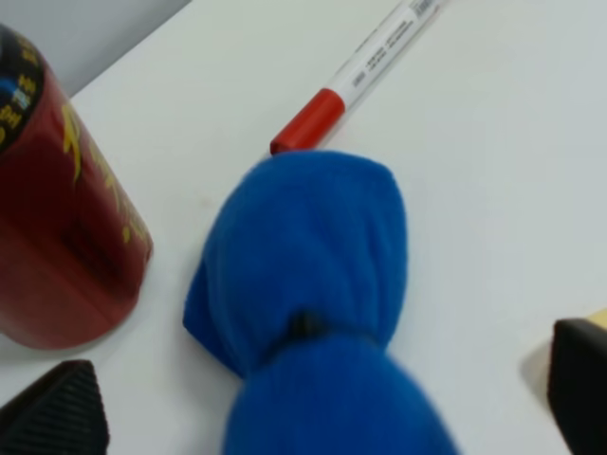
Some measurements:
Prompt: Depth estimate for pixel (205, 212), please.
1. 59.5 centimeters 2. 89.3 centimeters 3. 39.7 centimeters 4. 26.4 centimeters
Response: 4

Prompt: Depth estimate for pixel (521, 396), please.
1. 20.7 centimeters 2. 14.1 centimeters
Response: 1

Prompt: Depth estimate for pixel (584, 255), please.
1. 24.0 centimeters 2. 6.3 centimeters 3. 12.3 centimeters 4. 47.1 centimeters
Response: 1

Prompt: Depth estimate for pixel (601, 174), please.
1. 26.5 centimeters 2. 52.8 centimeters
Response: 1

